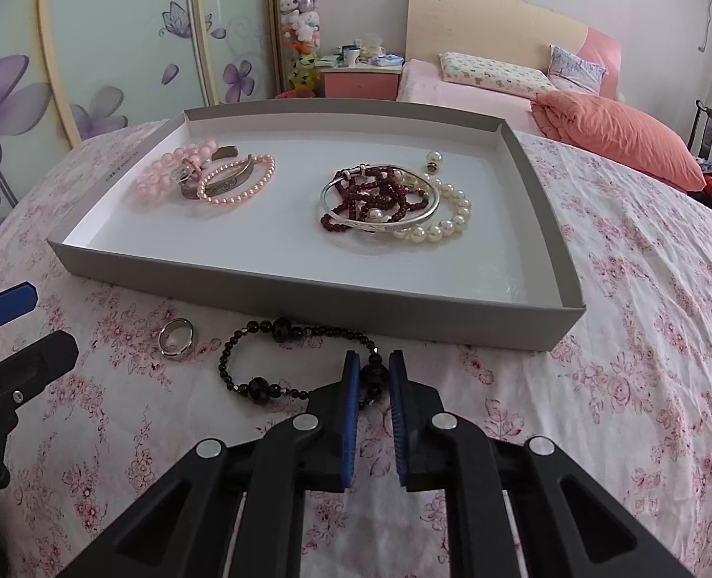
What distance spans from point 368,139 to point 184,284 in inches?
7.61

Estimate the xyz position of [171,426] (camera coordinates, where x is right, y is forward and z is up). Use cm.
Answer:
(-8.1, 11.0, -5.9)

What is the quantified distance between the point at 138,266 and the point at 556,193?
11.41 inches

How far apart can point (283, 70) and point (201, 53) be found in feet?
2.930

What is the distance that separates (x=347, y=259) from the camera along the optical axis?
165 mm

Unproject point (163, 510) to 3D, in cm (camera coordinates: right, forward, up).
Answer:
(-4.3, 4.6, -4.8)

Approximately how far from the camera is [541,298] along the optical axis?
135 millimetres

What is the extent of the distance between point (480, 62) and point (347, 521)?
6.410ft

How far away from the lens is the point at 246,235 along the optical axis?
0.180 m

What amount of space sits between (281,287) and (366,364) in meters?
0.046

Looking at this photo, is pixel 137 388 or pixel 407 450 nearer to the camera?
pixel 407 450

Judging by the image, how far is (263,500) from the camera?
5.1 centimetres

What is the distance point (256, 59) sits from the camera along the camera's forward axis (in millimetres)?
1478

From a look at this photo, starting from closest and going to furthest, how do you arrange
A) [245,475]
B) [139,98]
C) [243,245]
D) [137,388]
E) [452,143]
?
1. [245,475]
2. [137,388]
3. [243,245]
4. [452,143]
5. [139,98]

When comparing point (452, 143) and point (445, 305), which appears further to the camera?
point (452, 143)

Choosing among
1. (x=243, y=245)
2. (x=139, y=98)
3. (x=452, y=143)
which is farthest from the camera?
(x=139, y=98)

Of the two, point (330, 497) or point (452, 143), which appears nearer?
point (330, 497)

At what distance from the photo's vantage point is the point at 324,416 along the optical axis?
0.083m

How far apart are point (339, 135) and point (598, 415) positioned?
0.904 ft

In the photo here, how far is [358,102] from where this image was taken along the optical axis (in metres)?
0.243

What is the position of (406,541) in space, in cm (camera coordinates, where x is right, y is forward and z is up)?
(1.6, 8.4, -9.0)

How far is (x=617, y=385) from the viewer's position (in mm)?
112

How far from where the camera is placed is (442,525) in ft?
0.286
